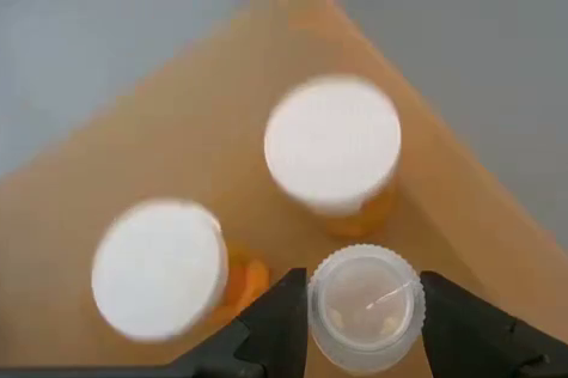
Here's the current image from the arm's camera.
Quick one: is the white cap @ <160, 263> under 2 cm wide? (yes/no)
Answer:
no
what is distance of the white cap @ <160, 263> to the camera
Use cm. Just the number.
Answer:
12.8
